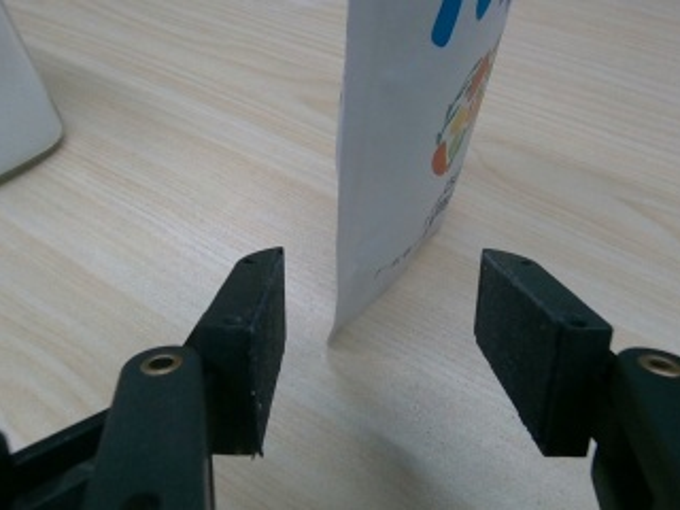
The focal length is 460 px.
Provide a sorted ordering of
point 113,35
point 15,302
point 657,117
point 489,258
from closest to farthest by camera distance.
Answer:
point 489,258 < point 15,302 < point 657,117 < point 113,35

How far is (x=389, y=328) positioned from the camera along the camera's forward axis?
15.7 cm

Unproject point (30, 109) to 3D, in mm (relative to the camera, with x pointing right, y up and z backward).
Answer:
(-127, 60, -190)

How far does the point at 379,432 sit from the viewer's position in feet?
0.442

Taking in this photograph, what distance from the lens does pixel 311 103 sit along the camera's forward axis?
23.7 centimetres

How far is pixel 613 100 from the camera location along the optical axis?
0.252 m

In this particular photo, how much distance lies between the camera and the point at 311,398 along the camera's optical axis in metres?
0.140

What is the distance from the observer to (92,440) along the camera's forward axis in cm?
6.5

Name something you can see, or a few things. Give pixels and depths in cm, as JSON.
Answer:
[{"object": "pouch", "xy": [415, 139], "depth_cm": 10.6}]

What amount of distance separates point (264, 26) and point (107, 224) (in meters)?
0.176

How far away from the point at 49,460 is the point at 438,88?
9.5 centimetres

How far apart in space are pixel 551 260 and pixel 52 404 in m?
0.177

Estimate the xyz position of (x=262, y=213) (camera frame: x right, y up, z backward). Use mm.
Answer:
(-31, 17, -188)

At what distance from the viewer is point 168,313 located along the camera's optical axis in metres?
0.157

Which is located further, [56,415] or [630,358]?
[56,415]

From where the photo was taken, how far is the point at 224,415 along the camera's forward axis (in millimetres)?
73

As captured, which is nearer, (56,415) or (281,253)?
(281,253)

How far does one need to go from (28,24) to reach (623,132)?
34.4 cm
